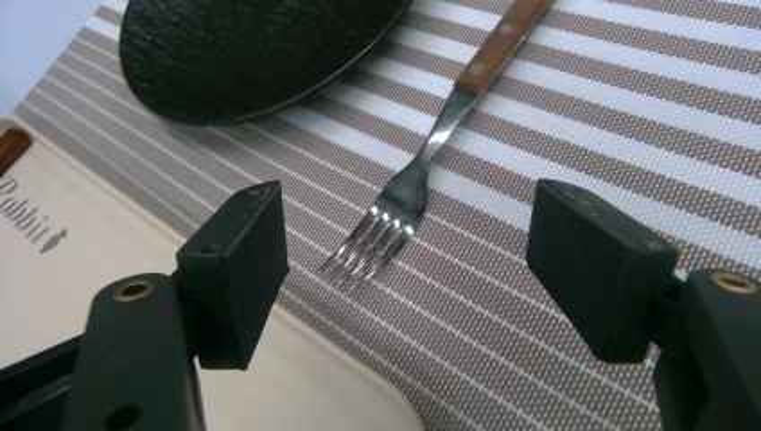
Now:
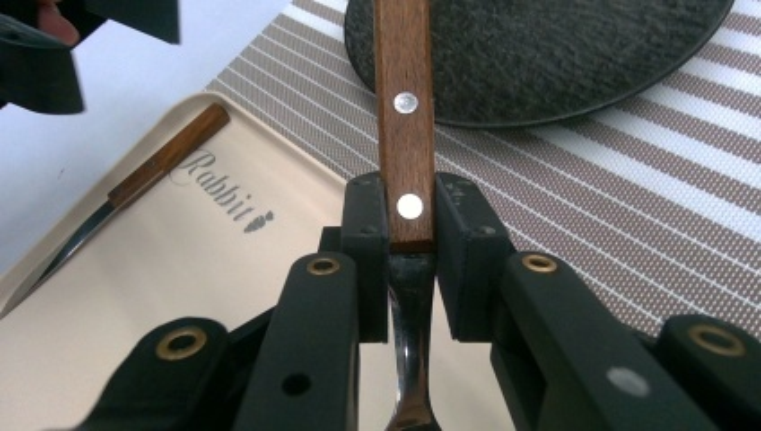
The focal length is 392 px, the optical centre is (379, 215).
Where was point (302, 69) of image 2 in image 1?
[102, 82]
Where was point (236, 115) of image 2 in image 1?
[35, 139]
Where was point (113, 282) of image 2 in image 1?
out of view
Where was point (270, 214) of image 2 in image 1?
[64, 231]
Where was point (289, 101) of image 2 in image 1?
[89, 117]
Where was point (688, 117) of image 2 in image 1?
[407, 88]
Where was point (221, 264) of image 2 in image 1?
[19, 288]
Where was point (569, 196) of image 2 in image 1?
[310, 175]
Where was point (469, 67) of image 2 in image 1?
[230, 64]
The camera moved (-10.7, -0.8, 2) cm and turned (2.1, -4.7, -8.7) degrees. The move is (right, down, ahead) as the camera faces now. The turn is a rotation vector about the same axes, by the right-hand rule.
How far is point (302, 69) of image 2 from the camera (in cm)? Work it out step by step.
Same point in image 1: (102, 82)
Lens distortion: small
Without the rotation = (102, 82) rotated by (-2.1, 4.7, 8.7) degrees = (171, 69)
Parallax in x = 171 - 302 = -131 px
Pixels from centre = 171 - 379 = -208 px
Depth = (focal length * move right - pixels from centre * move ahead) / parallax = (392 * (-10.7) - (-208) * 2) / (-131) = (-4194.4 - (-416)) / (-131) = -3778.4 / (-131) = 28.8 cm
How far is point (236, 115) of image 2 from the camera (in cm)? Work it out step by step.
Same point in image 1: (35, 139)
Lens distortion: small
Without the rotation = (35, 139) rotated by (-2.1, 4.7, 8.7) degrees = (104, 113)
Parallax in x = 104 - 236 = -132 px
Pixels from centre = 104 - 379 = -275 px
Depth = (focal length * move right - pixels from centre * move ahead) / parallax = (392 * (-10.7) - (-275) * 2) / (-132) = (-4194.4 - (-550)) / (-132) = -3644.4 / (-132) = 27.6 cm
